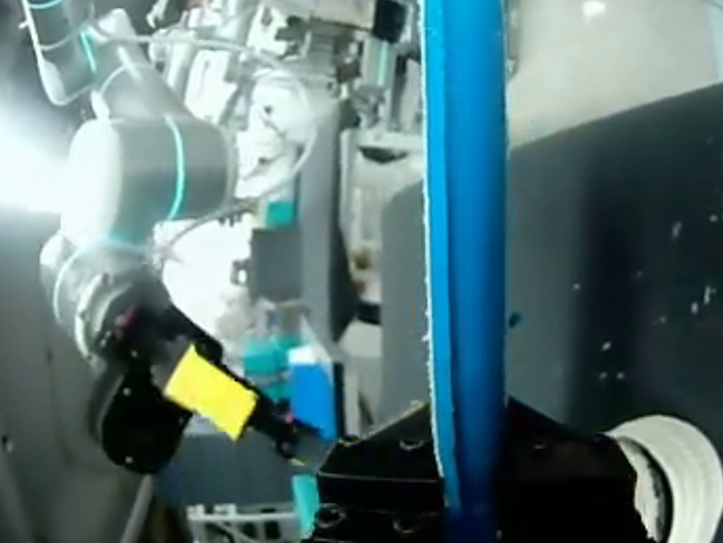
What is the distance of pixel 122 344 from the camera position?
0.247 m

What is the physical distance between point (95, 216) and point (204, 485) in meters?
1.743

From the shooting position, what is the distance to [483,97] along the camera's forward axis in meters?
0.059

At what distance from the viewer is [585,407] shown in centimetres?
24.3

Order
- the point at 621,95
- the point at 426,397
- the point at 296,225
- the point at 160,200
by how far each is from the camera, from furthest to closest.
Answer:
1. the point at 296,225
2. the point at 621,95
3. the point at 426,397
4. the point at 160,200

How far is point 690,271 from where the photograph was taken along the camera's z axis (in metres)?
0.168

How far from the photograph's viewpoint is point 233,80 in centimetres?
190.6

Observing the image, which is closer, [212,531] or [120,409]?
[120,409]

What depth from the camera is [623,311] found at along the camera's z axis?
0.704 feet

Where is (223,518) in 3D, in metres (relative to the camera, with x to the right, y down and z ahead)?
(-1.467, 2.334, 3.662)

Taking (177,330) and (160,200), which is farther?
(160,200)

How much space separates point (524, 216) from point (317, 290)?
4.027ft

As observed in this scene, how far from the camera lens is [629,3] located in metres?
0.938

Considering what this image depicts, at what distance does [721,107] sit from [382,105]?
9.846 feet

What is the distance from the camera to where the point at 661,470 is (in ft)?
0.470

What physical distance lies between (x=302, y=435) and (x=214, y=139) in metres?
0.289

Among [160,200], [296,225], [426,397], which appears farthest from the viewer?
[296,225]

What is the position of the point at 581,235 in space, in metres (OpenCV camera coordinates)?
(0.135, -0.021, 0.250)

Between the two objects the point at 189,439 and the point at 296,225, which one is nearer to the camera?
the point at 189,439

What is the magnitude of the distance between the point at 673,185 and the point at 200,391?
9.62 inches

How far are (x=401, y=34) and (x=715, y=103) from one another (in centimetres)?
226.0

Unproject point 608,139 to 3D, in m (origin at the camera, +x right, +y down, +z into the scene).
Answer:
(0.143, -0.078, 0.223)

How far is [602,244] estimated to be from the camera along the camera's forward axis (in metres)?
0.232
